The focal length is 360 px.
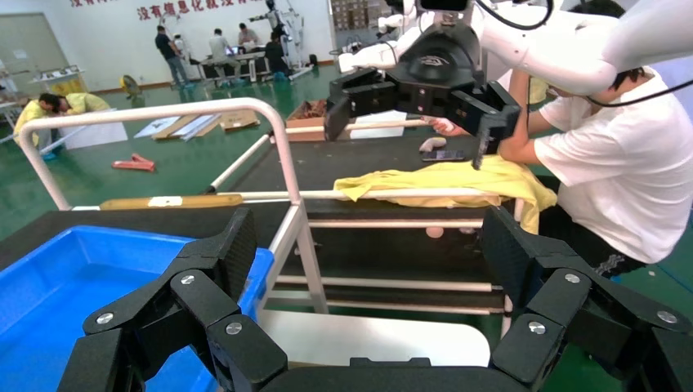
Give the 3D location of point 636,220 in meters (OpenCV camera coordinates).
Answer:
(0.834, 0.060, 1.017)

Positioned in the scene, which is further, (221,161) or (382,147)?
(221,161)

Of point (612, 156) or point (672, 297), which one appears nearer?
point (612, 156)

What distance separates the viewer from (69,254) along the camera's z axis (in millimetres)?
558

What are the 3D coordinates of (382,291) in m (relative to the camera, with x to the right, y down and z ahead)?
(0.145, 0.373, 1.459)

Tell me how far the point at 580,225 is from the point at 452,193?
0.446 metres

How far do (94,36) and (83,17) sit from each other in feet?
0.960

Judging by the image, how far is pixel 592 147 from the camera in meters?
0.931

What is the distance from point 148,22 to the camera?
19.610 feet

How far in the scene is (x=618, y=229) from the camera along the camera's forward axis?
105.6cm

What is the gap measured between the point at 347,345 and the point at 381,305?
70.6 cm

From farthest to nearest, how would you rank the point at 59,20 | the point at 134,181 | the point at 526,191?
the point at 59,20 → the point at 134,181 → the point at 526,191

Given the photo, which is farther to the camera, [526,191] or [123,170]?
[123,170]

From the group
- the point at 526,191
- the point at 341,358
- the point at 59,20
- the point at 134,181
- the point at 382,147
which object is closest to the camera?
the point at 341,358

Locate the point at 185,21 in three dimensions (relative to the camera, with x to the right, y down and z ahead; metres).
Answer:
(-2.761, -3.045, 6.001)

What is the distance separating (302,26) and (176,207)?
244.41 inches

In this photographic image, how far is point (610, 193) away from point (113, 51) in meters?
7.556

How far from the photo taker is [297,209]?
0.776 m

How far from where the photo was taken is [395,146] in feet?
5.462

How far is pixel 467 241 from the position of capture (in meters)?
1.643

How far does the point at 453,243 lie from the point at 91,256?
139.3 centimetres

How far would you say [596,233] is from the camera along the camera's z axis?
1.114 m

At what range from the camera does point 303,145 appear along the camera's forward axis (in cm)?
183.7
